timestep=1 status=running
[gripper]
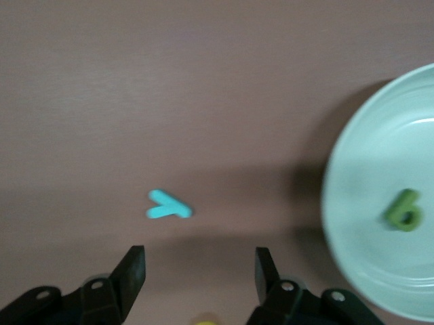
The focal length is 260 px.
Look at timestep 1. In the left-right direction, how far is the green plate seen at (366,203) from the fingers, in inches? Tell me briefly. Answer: 5.2 inches right, more or less.
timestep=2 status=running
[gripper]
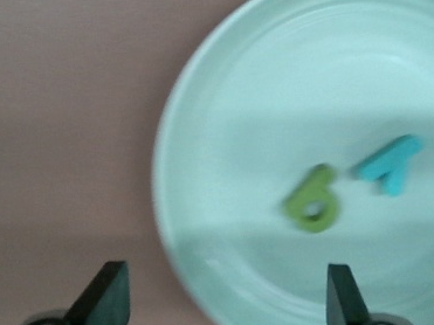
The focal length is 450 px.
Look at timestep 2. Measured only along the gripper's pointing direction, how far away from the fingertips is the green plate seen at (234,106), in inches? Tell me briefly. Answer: Approximately 2.5 inches.
